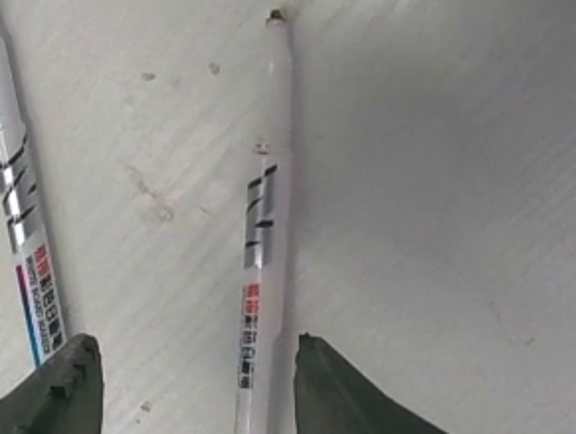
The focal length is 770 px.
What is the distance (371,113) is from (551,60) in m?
0.038

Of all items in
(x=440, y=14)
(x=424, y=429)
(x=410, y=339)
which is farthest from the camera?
(x=410, y=339)

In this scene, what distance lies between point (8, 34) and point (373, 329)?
11.8cm

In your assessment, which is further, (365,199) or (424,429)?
(365,199)

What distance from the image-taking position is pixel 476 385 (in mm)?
193

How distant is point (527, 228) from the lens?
178 millimetres

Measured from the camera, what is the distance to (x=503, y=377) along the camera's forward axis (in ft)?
0.626

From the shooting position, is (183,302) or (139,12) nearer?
(139,12)

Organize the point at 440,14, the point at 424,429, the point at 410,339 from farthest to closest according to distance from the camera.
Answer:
the point at 410,339 → the point at 440,14 → the point at 424,429

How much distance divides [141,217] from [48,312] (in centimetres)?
3.8

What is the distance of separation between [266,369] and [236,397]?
0.017 m

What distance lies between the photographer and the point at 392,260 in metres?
0.188

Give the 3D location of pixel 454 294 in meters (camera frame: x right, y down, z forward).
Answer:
(0.039, 0.019, 0.187)

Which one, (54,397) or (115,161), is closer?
(54,397)

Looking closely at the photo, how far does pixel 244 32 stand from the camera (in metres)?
0.178

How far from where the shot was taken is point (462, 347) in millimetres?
191

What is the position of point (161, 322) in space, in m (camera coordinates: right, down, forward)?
(-0.035, 0.029, 0.207)

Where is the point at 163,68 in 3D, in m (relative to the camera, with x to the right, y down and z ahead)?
(-0.030, -0.035, 0.185)

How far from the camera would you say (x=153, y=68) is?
0.185m

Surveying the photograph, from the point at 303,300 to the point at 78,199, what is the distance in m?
0.065

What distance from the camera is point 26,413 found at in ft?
0.319

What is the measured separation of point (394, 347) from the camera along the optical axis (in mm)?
194

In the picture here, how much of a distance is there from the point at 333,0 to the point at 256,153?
0.039 m
